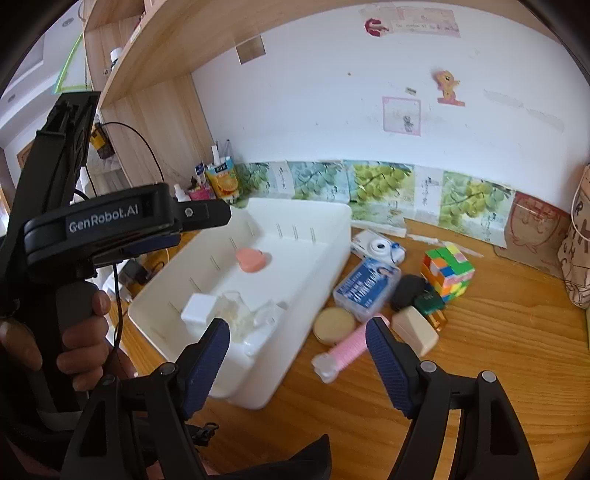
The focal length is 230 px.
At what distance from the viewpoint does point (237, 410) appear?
224 mm

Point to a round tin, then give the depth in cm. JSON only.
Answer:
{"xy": [335, 325], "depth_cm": 27.3}

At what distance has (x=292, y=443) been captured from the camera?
18.5 cm

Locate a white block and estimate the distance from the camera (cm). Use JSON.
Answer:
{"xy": [199, 308], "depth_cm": 31.8}

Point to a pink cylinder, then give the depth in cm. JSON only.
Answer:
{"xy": [344, 353], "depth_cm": 23.4}

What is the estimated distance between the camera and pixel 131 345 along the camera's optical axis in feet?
1.052

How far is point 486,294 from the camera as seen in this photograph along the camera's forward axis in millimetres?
253

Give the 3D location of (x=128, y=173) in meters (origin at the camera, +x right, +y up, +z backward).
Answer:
(-0.429, 0.221, -0.426)

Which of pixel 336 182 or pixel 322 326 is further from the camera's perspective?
pixel 336 182

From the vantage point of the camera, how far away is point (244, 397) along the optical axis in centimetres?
17.9

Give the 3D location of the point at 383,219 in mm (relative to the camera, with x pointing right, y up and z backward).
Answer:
(169, 82, -430)

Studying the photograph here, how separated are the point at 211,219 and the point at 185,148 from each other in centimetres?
57.4

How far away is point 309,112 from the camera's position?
409mm

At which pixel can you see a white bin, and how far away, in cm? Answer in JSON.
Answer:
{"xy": [343, 236], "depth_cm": 31.3}

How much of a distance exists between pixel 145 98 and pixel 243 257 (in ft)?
1.682

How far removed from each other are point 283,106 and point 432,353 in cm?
53.7

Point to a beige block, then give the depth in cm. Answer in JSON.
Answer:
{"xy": [415, 329], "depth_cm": 21.7}

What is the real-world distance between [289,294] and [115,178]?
588 mm

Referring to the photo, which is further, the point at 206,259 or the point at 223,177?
the point at 223,177

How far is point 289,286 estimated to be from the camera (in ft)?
1.169

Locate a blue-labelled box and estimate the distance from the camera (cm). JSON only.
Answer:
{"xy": [367, 288], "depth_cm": 28.1}

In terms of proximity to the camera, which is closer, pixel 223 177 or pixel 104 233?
pixel 104 233

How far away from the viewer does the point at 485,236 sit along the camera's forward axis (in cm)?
33.0
